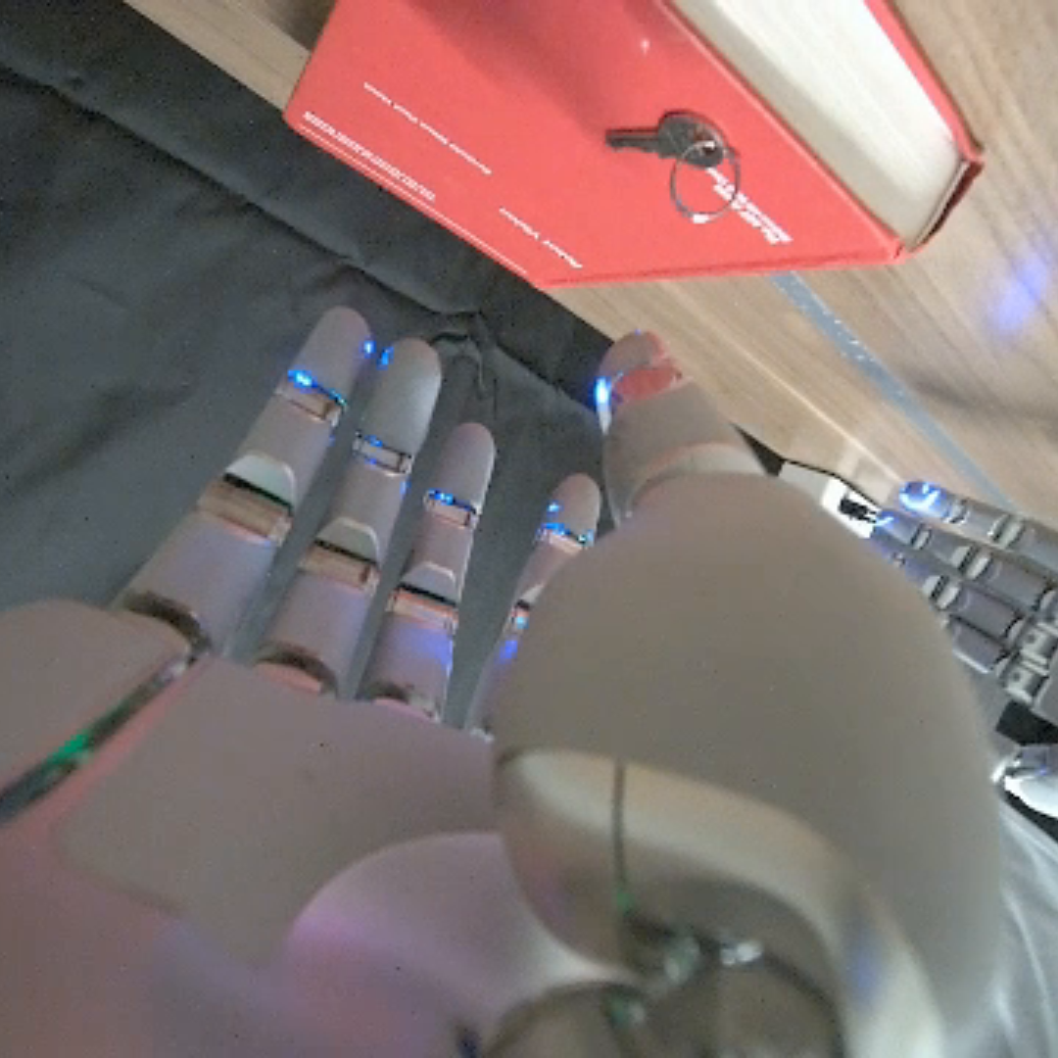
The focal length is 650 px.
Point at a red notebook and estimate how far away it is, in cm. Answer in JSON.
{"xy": [465, 98], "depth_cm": 21.6}
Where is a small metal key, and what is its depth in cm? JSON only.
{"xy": [683, 136], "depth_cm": 17.6}
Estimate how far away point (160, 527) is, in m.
0.49
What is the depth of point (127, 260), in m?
0.42
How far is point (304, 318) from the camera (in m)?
0.49
